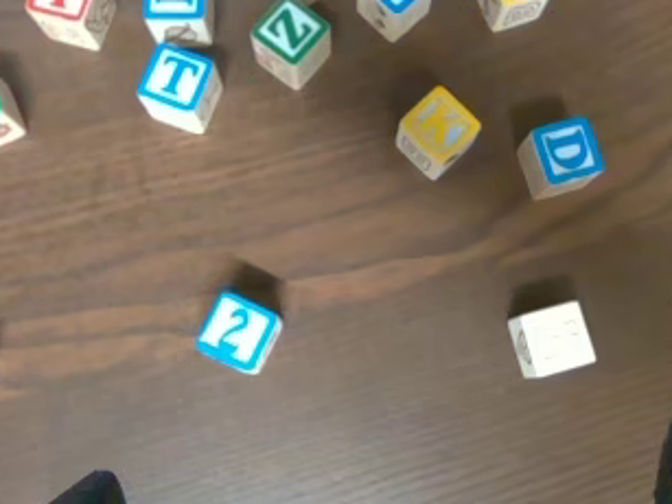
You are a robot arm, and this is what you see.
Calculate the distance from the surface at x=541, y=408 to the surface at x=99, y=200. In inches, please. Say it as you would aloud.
Ten inches.
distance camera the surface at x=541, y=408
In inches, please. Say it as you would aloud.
Fourteen inches.
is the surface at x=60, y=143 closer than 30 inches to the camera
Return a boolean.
True
